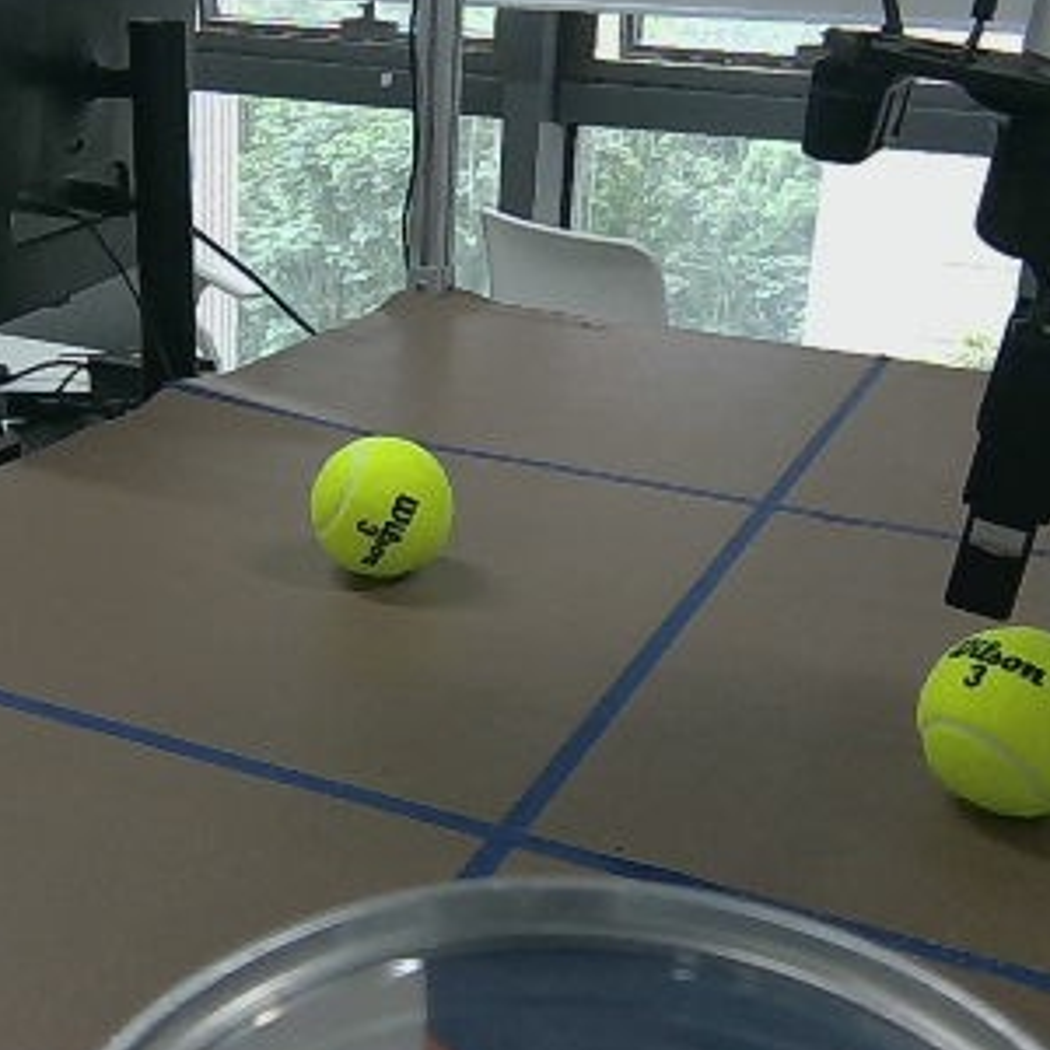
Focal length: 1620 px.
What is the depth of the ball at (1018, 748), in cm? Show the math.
True span ≈ 6.7 cm
Edges: (1018, 628), (1018, 817)
Apparent span = 817 − 628 = 189 px
Distance = focal length × true span / apparent span = 1620 × 6.7 / 189 = 57.4 cm
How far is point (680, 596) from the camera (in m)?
0.78
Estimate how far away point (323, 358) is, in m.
1.16
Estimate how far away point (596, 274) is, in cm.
205.7
